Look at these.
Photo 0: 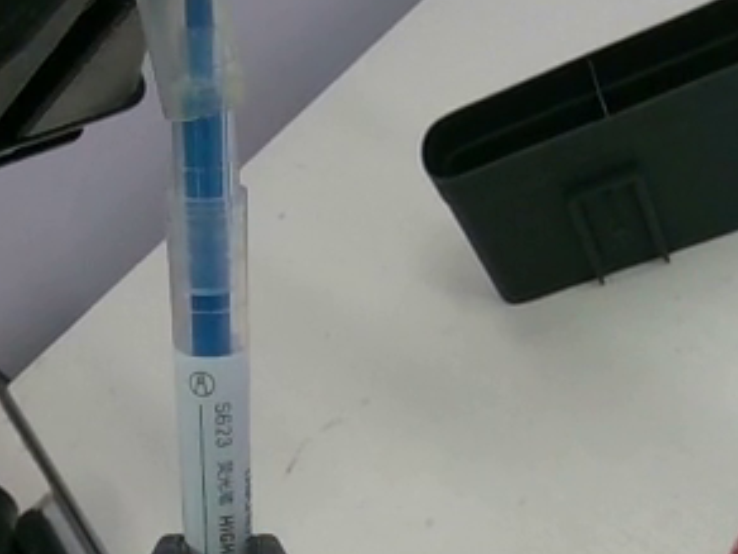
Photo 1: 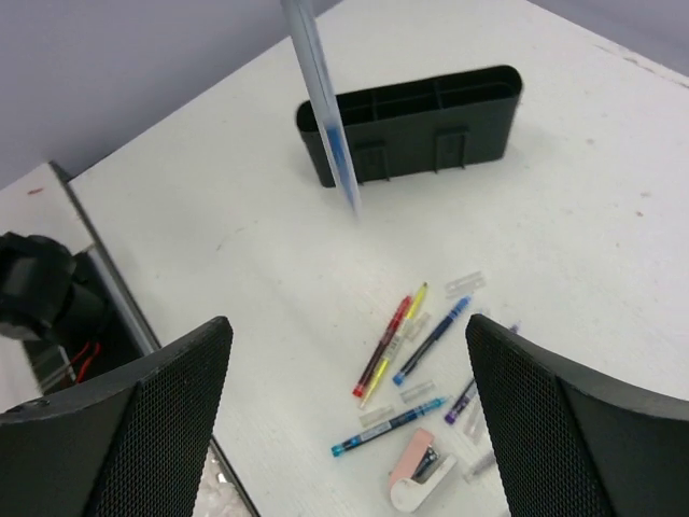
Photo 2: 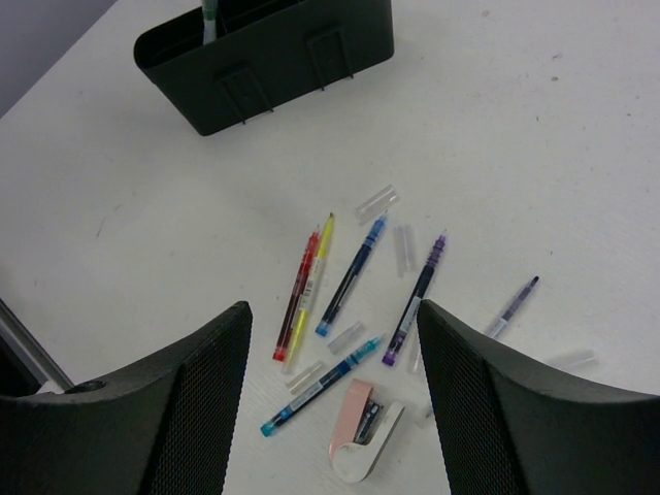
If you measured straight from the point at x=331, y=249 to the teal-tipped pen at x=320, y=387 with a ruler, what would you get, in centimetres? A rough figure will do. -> About 12 cm.
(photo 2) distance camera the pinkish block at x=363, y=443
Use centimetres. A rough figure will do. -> About 28 cm.
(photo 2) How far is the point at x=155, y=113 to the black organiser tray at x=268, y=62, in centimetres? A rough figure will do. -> About 17 cm.
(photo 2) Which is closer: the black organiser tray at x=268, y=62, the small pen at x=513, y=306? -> The small pen.
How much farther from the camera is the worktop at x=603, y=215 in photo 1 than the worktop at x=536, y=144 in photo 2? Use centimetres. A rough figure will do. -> 10 cm.
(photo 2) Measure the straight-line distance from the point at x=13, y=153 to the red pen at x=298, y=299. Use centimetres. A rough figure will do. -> About 43 cm.
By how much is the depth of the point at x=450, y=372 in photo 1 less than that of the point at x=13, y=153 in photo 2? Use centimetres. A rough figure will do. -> 8 cm.
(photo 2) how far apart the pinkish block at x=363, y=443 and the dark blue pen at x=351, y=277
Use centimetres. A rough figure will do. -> About 13 cm.
